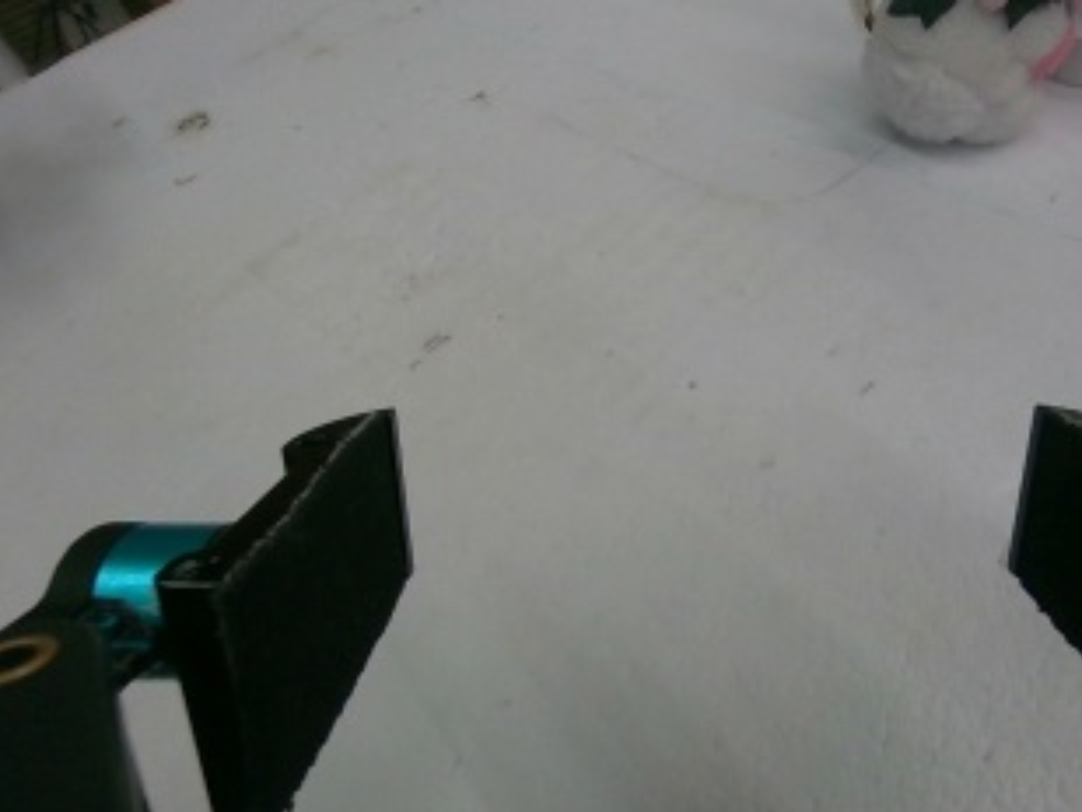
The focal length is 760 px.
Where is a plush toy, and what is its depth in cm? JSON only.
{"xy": [957, 57], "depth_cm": 21.1}
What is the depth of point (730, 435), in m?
0.189
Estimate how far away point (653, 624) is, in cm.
16.3
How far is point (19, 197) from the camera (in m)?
0.360
